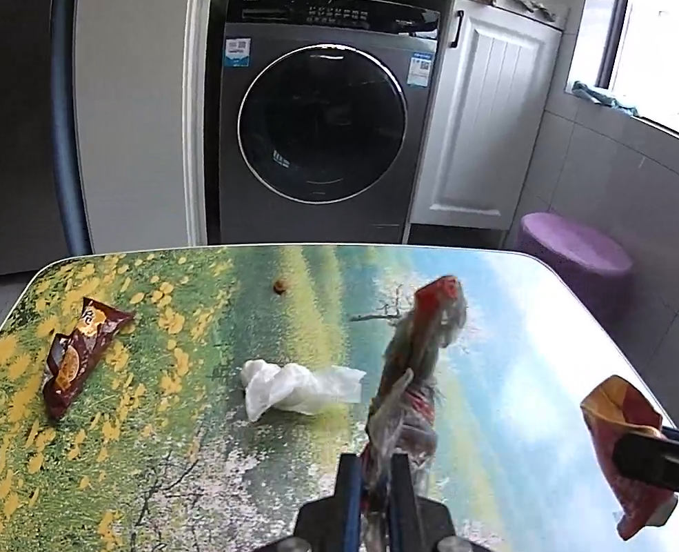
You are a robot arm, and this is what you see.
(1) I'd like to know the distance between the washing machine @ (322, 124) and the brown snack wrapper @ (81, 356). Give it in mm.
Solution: 1026 mm.
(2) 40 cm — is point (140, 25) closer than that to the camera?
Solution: No.
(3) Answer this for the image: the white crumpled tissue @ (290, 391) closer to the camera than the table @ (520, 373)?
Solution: Yes.
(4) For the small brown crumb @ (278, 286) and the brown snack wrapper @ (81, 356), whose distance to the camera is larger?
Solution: The small brown crumb.
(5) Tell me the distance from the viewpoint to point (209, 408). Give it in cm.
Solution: 25.1 cm.
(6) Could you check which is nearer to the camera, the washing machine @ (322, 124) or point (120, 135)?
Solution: Point (120, 135).
